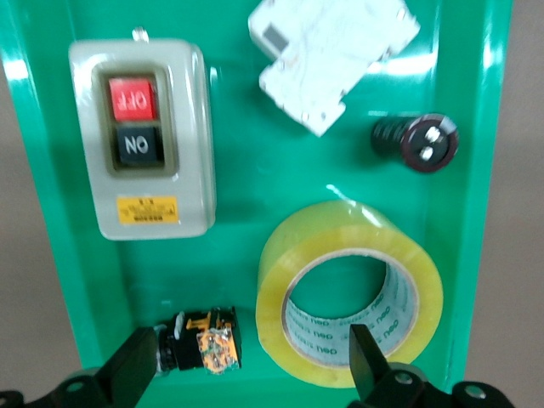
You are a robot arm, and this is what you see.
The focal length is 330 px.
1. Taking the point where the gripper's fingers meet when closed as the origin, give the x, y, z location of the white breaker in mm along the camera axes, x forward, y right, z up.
(0, 37, 138)
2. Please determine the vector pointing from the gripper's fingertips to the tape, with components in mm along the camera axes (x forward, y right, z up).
(21, 19, 20)
